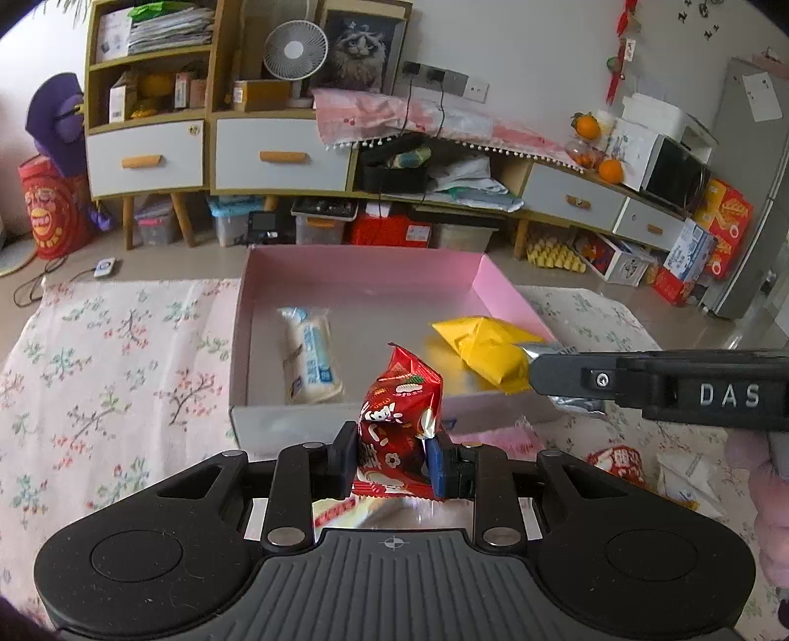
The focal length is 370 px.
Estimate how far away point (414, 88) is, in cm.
98.2
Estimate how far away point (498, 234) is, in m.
1.324
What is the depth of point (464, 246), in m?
1.184
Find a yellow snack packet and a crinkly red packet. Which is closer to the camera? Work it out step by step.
Yellow snack packet: at (486, 343), depth ≈ 27.0 cm
Crinkly red packet: at (401, 408), depth ≈ 12.8 cm
Depths: 12.8 < 27.0
Answer: crinkly red packet
